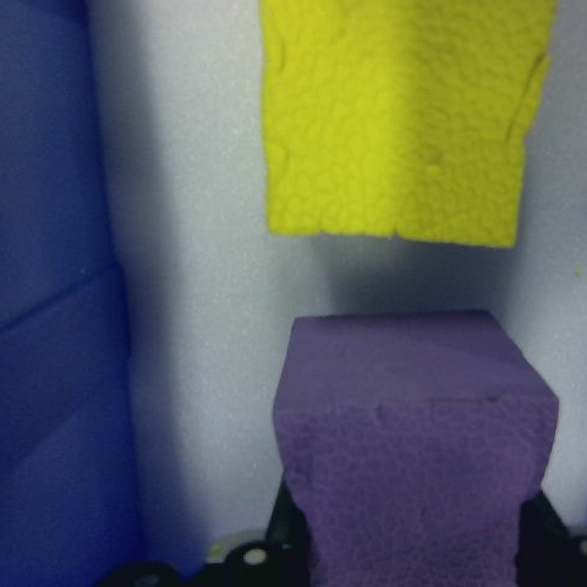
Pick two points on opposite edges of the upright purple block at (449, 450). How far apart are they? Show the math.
Physical span ≈ 6.0 cm
Edge pixels: (279, 450), (550, 450)
Apparent span = 550 - 279 = 271 px
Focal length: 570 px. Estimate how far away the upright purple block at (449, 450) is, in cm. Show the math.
Distance = focal length * physical span / apparent span = 570 * 6.0 / 271 = 12.6 cm
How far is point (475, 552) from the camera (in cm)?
12.7
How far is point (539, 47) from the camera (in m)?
0.122
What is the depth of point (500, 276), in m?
0.205
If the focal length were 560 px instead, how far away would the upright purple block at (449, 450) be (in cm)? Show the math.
Distance = focal length * physical span / apparent span = 560 * 6.0 / 271 = 12.4 cm
